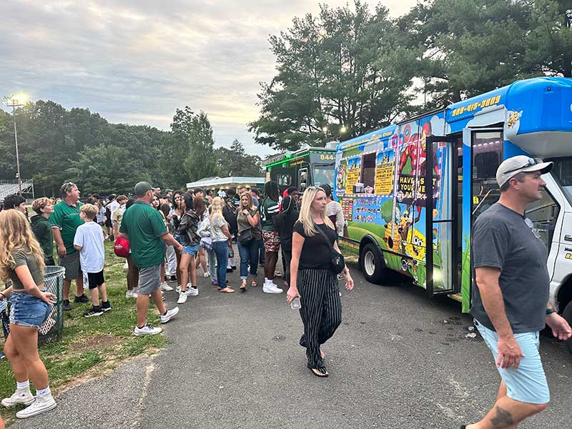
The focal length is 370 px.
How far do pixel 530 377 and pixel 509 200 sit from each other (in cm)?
101

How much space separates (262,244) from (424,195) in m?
3.84

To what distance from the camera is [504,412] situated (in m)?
2.20

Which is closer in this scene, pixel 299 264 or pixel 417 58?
pixel 299 264

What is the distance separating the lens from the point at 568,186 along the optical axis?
12.8 ft

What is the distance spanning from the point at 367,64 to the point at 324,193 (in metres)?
20.8

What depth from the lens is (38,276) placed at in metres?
3.21

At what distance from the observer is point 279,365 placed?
402cm

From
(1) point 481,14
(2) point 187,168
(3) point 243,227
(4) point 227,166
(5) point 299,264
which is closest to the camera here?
(5) point 299,264

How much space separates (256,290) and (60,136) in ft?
280

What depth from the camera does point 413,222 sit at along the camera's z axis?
573 centimetres

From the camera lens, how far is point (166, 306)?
6176 mm

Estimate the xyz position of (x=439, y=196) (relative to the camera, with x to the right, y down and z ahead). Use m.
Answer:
(2.11, -0.25, 5.14)

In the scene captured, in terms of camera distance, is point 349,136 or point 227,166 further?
point 227,166

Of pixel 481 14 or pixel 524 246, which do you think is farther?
pixel 481 14

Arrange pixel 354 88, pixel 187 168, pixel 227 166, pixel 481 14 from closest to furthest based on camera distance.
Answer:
1. pixel 481 14
2. pixel 354 88
3. pixel 187 168
4. pixel 227 166

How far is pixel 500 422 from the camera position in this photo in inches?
87.0

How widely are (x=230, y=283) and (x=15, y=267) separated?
490 cm

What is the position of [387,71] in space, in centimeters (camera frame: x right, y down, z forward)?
(463, -653, 1712)

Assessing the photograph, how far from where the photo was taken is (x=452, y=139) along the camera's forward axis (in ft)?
16.2

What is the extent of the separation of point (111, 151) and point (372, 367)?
186 feet

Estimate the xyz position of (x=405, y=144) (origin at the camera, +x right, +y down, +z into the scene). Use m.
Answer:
(1.90, -1.12, 5.96)

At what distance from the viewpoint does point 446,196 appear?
5.10 m
